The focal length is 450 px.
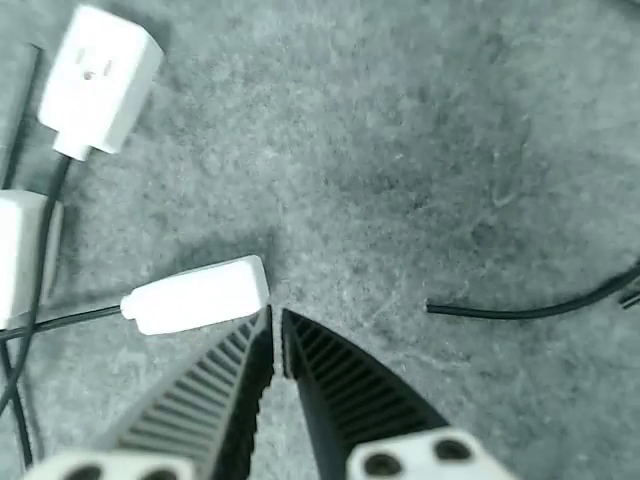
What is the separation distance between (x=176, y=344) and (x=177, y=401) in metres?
0.120

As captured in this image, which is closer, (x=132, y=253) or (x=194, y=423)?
(x=194, y=423)

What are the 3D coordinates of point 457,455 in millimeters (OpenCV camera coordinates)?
(23, 36, 75)

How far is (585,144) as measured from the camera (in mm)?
192

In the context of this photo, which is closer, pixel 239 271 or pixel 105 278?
pixel 239 271

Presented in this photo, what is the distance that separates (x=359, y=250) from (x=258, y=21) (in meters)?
0.107

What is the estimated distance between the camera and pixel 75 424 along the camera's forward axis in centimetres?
20.7

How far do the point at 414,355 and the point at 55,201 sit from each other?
16.6 centimetres

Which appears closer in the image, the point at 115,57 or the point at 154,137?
the point at 115,57

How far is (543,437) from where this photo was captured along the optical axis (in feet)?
0.659

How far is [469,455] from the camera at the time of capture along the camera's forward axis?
74mm

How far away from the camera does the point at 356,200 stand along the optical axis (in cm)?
19.7

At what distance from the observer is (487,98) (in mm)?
192

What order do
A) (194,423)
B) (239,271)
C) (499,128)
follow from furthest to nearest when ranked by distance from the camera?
(499,128) > (239,271) > (194,423)

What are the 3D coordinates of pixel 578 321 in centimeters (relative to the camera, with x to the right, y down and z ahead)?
(11.4, 3.5, 19.8)

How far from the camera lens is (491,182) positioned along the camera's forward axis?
0.195m

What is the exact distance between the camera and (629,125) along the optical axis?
0.191m

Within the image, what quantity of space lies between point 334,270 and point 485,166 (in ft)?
0.259

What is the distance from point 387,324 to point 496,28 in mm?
134

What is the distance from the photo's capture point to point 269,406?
0.204 m

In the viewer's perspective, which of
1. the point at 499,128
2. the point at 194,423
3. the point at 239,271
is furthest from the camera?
the point at 499,128

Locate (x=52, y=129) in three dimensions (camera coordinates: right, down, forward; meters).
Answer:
(-0.116, -0.049, 0.198)
